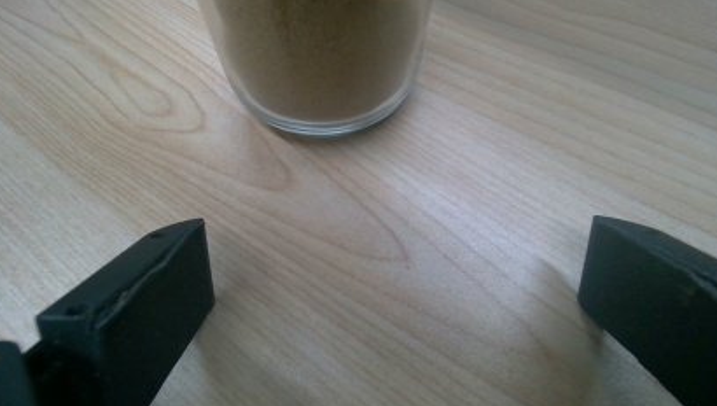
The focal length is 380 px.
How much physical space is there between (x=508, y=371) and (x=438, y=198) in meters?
0.043

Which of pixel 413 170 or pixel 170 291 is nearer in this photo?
pixel 170 291

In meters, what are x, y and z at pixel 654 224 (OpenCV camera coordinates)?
(0.075, 0.005, 0.095)

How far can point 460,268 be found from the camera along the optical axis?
9.0 cm

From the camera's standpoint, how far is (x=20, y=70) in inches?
4.70

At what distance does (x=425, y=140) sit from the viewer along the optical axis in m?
0.107

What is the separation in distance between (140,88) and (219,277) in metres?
0.069

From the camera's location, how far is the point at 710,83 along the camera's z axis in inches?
4.60

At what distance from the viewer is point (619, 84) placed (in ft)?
0.382

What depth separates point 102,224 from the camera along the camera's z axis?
9.6cm

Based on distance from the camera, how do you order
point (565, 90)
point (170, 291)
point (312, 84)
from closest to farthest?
point (170, 291)
point (312, 84)
point (565, 90)

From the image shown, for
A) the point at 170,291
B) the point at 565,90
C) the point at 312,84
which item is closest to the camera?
the point at 170,291

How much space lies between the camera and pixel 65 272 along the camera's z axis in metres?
0.090

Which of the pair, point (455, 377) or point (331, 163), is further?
point (331, 163)

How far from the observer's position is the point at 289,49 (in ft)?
0.261

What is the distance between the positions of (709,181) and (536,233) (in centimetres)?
5.2

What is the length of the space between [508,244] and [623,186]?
0.123 feet

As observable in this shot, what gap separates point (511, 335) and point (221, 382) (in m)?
0.063

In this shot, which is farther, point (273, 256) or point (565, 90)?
point (565, 90)

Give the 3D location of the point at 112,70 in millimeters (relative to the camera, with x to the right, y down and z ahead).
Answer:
(-78, -42, 120)

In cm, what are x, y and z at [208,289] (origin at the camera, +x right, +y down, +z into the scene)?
(-3.0, 1.8, 7.7)

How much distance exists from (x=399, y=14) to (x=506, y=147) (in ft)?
0.159

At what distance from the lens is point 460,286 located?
0.088m
